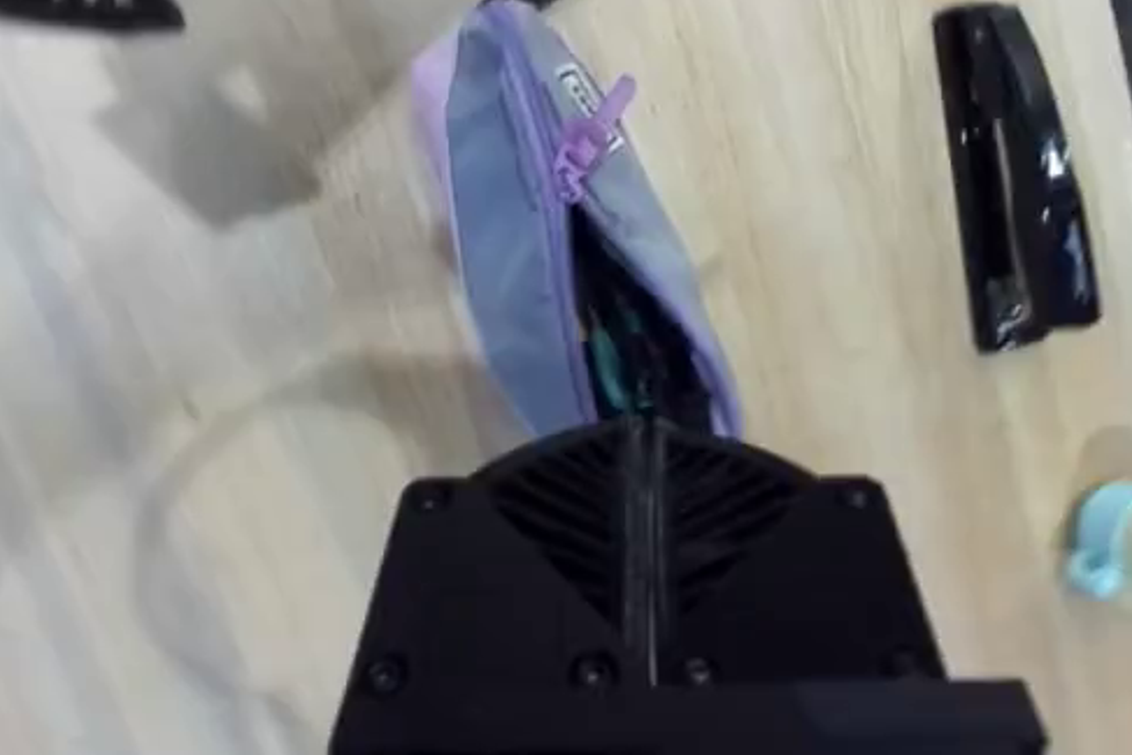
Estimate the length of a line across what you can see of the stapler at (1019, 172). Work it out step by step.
Real size ≈ 6.0 cm
Edges: (955, 181), (1070, 166)
Apparent size = √((1070 - 955)² + (181 - 166)²) = 116 px
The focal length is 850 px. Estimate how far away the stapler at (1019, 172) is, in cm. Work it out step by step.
Distance from the camera = focal length · real size / apparent size = 850 · 6.0 / 116 = 44.0 cm
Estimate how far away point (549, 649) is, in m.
0.116
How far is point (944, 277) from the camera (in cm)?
46.8
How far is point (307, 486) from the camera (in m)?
0.387
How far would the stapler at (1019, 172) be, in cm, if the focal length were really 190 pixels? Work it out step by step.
Distance from the camera = focal length · real size / apparent size = 190 · 6.0 / 116 = 9.8 cm
